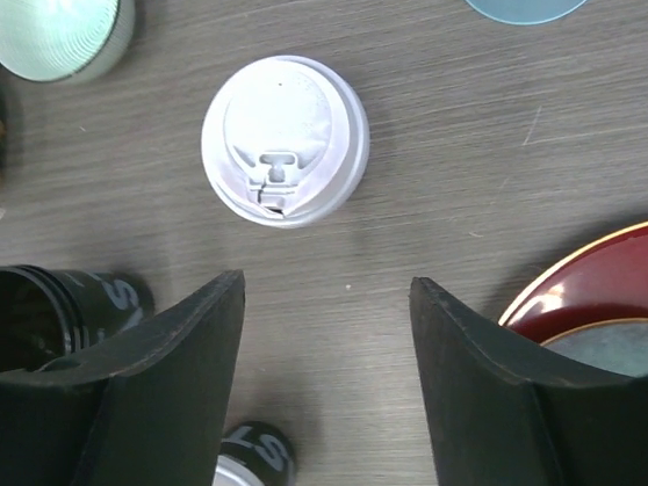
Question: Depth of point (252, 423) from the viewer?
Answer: around 33.2 cm

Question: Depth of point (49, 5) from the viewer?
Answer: around 34.2 cm

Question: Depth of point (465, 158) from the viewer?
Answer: around 30.9 cm

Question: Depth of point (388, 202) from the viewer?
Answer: around 32.1 cm

